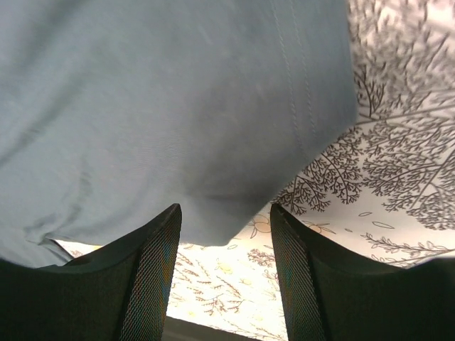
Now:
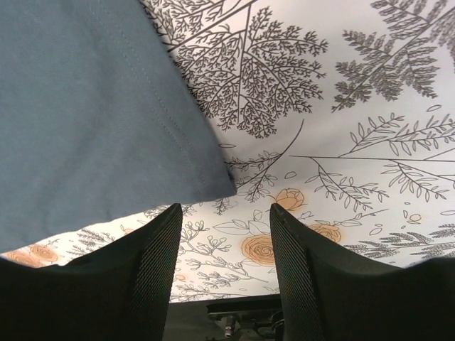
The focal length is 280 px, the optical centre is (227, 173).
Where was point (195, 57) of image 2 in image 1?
[392, 136]
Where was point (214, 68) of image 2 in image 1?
[411, 151]
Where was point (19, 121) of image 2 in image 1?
[157, 148]
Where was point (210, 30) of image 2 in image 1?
[430, 113]
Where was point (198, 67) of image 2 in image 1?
[391, 145]
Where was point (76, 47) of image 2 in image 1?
[251, 98]
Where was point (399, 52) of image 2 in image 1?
out of view
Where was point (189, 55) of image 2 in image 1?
[386, 132]
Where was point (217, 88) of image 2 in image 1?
[404, 170]
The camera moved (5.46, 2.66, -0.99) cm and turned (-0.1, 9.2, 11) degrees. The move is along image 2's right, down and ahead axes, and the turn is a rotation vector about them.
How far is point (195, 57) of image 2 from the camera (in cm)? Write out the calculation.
Match in image 1: (392, 136)
Lens distortion: small
Without the rotation = (392, 136) rotated by (0.1, -9.2, -11) degrees = (327, 114)
Shift in x = 327 - 195 = 132 px
Pixels from centre = 327 - 227 = 100 px
Depth = (focal length × move right - pixels from centre × move ahead) / shift = (280 × 5.46 - 100 × (-0.99)) / 132 = (1528.8 - (-99)) / 132 = 1627.8 / 132 = 12.3 cm
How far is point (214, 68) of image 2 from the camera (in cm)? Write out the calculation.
Match in image 1: (411, 151)
Lens distortion: small
Without the rotation = (411, 151) rotated by (0.1, -9.2, -11) degrees = (346, 125)
Shift in x = 346 - 214 = 132 px
Pixels from centre = 346 - 227 = 119 px
Depth = (focal length × move right - pixels from centre × move ahead) / shift = (280 × 5.46 - 119 × (-0.99)) / 132 = (1528.8 - (-117.81)) / 132 = 1646.61 / 132 = 12.5 cm
